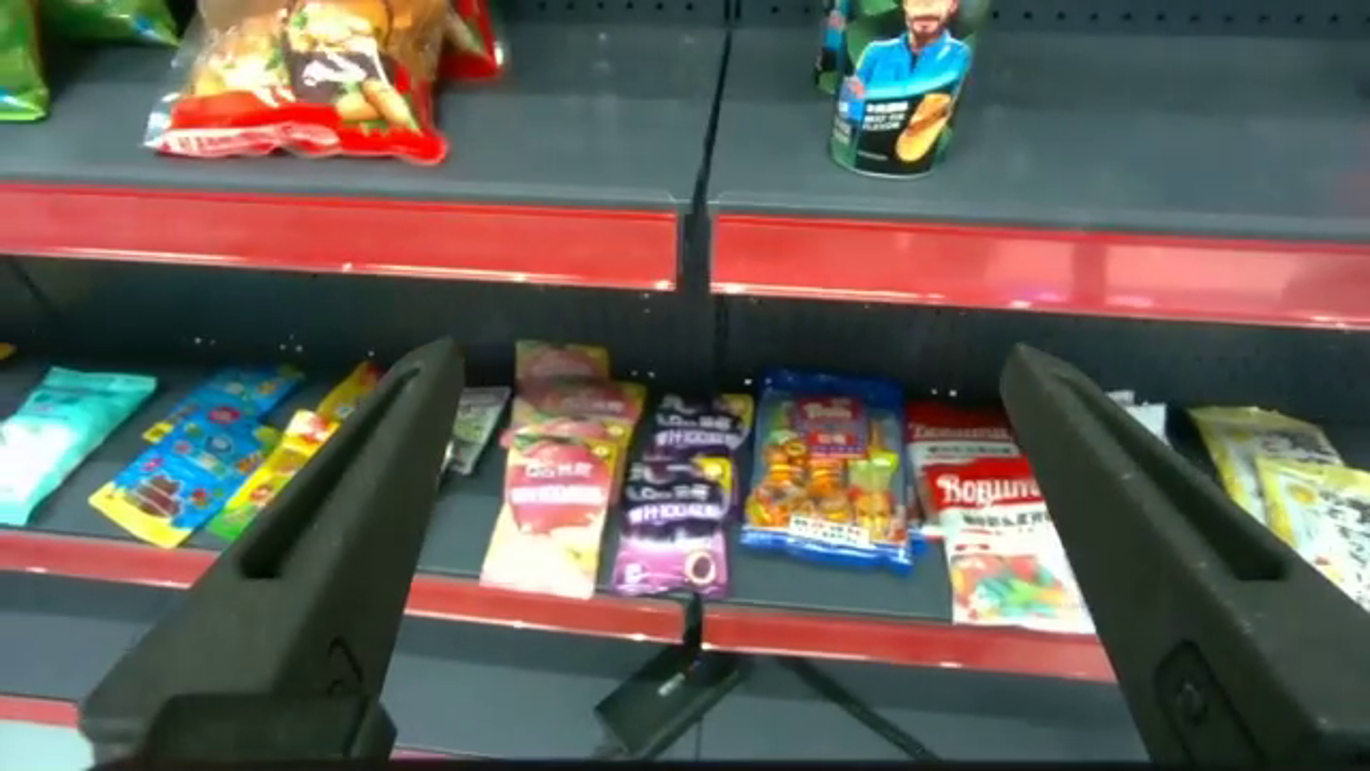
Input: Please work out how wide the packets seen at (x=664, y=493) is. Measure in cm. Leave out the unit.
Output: 11.9
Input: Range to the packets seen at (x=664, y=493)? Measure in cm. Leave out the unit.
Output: 71.4
